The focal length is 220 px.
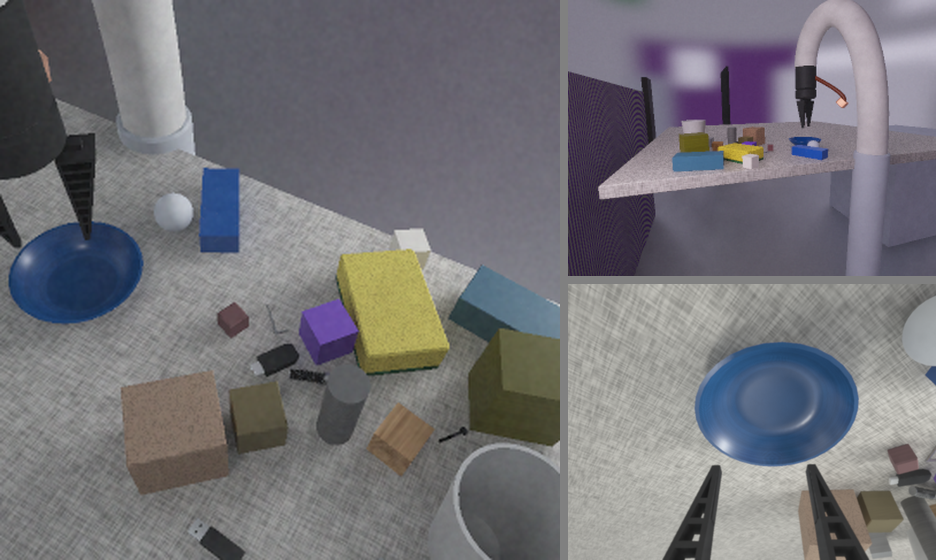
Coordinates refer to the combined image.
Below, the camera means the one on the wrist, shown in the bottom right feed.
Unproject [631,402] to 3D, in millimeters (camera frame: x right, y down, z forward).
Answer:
(-103, -16, 192)

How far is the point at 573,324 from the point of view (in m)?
0.15

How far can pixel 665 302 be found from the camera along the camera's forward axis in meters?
0.14

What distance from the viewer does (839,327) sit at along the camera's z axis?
142mm

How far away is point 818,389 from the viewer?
16.9cm

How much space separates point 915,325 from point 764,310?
8.7 cm

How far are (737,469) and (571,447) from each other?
174 mm

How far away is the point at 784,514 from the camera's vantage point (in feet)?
1.11

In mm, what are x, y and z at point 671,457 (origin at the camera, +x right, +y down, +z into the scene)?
(-87, 39, 243)

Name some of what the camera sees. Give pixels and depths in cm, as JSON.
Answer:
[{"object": "plug", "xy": [911, 478], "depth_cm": 24.4}, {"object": "cube", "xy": [879, 511], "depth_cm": 26.2}, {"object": "block", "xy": [903, 459], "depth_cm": 20.9}, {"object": "bowl", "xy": [776, 404], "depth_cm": 18.3}, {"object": "box", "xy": [848, 510], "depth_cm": 26.1}, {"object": "hex key", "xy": [933, 452], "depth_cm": 22.3}]

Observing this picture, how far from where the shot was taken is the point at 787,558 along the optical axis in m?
0.49

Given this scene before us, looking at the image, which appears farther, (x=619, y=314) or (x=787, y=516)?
(x=787, y=516)

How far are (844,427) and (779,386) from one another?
6.2 cm

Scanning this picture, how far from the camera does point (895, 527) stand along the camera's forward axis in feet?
0.88

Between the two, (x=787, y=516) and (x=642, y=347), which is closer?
(x=642, y=347)

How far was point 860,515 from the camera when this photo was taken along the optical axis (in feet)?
0.84

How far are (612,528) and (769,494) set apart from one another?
0.29m
